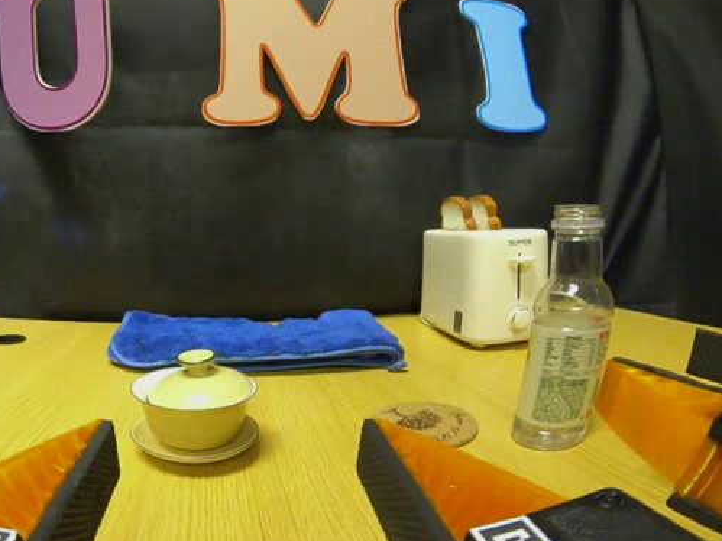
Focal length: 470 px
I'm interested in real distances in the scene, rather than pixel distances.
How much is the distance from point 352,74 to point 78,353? About 0.585 m.
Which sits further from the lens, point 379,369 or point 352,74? Point 352,74.
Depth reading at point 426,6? About 0.665 m.
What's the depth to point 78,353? About 0.476 m.
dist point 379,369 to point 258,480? About 0.255 m.
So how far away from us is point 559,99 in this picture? About 0.753 m.
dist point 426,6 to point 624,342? About 0.664 m.
